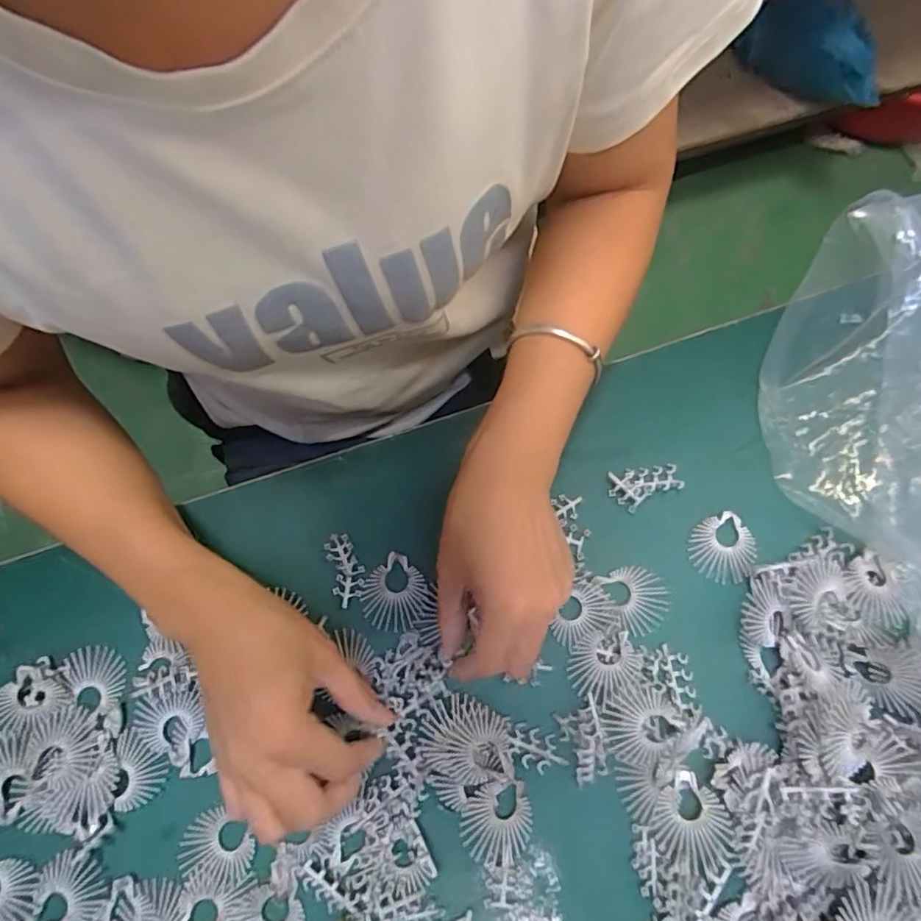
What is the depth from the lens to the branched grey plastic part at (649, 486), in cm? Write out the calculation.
Edges: (608, 493), (684, 484)
Actual size across the view ≈ 4.9 cm
Size in pixels = sqrt((684 - 608)^2 + (493 - 484)^2) = 77 px
Focal length ≈ 550 px
Depth = focal length * actual size / size in pixels = 550 * 4.9 / 77 = 35.0 cm
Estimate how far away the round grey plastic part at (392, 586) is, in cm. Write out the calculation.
Edges: (372, 571), (420, 623)
Actual size across the view ≈ 4.3 cm
Size in pixels = sqrt((420 - 372)^2 + (623 - 571)^2) = 71 px
Depth = focal length * actual size / size in pixels = 550 * 4.3 / 71 = 33.3 cm
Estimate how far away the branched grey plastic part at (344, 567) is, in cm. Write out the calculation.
Edges: (333, 534), (347, 609)
Actual size across the view ≈ 4.7 cm
Size in pixels = sqrt((347 - 333)^2 + (609 - 534)^2) = 76 px
Depth = focal length * actual size / size in pixels = 550 * 4.7 / 76 = 34.0 cm
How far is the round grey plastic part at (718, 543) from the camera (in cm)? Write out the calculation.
Edges: (724, 510), (724, 584)
Actual size across the view ≈ 4.6 cm
Size in pixels = 584 - 510 = 74 px
Depth = focal length * actual size / size in pixels = 550 * 4.6 / 74 = 34.2 cm
